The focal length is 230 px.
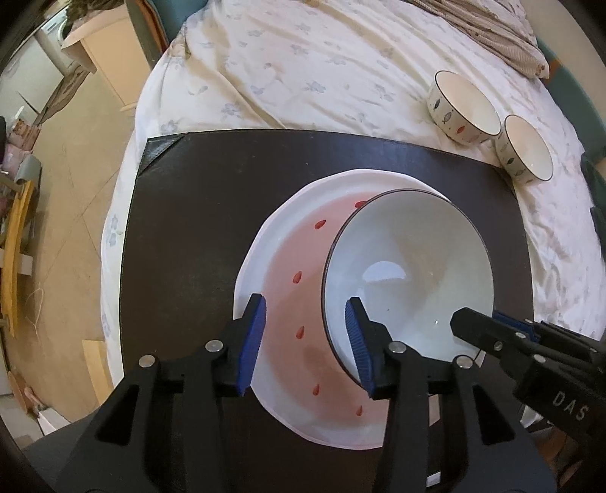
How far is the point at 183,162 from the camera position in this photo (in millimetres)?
192

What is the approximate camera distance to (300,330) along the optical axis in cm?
14.9

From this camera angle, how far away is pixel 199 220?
0.594ft

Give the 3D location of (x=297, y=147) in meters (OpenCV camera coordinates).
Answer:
(-0.007, -0.091, 0.207)

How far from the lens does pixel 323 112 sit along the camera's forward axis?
0.22 m

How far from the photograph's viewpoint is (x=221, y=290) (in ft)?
0.56

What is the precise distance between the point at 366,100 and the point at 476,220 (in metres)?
0.19

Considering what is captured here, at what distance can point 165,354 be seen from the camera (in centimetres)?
15.2

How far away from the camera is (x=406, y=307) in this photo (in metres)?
0.15

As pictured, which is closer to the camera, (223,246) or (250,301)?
(250,301)

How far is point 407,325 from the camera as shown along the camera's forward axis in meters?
0.14

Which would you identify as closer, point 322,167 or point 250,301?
point 250,301

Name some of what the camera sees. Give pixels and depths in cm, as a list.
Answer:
- strawberry plate (287,303): 15.0 cm
- white bowl (409,273): 14.8 cm
- dark board (181,227): 17.8 cm

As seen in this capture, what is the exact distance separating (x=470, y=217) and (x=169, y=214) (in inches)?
12.06

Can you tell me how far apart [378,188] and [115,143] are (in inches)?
41.92

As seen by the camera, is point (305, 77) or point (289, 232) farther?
point (305, 77)

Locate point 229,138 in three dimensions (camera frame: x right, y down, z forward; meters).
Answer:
(-0.073, -0.103, 0.202)
